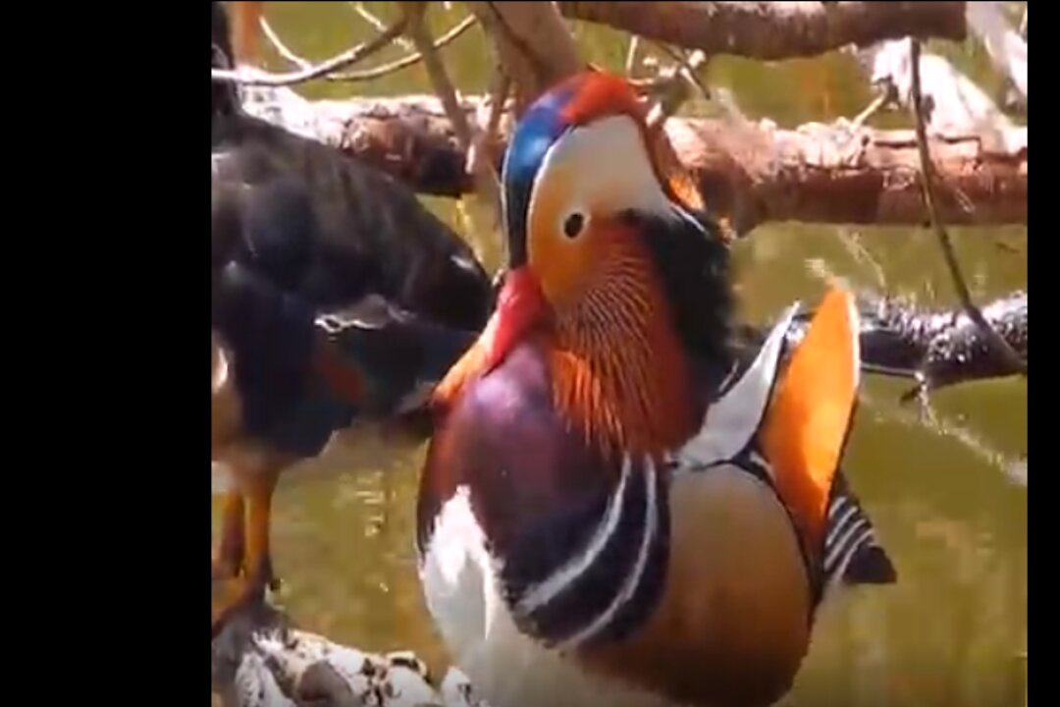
The 3D distance between the thin twig at (943, 233) and the thick log at (715, 164) comes to 4 in.
